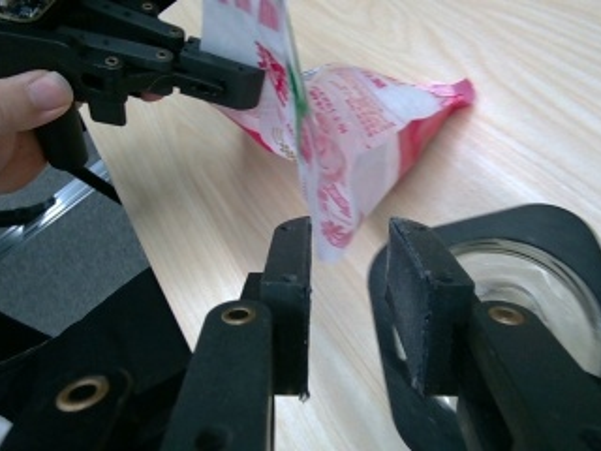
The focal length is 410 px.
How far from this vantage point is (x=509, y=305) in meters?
0.072

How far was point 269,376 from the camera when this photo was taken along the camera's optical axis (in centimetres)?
5.8

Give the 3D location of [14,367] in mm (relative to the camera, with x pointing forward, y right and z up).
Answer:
(360, -248, -123)

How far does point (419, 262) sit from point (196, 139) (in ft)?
0.881

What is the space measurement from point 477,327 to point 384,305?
0.224 ft

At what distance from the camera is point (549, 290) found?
0.415 feet

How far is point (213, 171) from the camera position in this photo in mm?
300

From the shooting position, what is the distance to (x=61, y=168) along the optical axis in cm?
25.4

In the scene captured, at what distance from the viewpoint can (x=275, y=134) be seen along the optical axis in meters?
0.220

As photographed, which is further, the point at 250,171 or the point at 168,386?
the point at 250,171

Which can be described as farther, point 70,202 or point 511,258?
point 70,202

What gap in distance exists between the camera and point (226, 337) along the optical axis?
66mm

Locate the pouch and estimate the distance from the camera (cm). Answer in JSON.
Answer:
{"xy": [359, 141], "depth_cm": 18.4}

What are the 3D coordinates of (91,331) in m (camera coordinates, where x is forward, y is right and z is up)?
(0.374, -0.189, -0.096)

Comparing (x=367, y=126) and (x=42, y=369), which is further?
(x=42, y=369)

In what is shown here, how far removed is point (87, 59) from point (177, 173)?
0.456 ft

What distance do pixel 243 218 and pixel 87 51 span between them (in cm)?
13.1

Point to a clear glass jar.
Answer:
(534, 290)

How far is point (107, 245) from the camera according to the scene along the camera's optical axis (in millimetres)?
1150
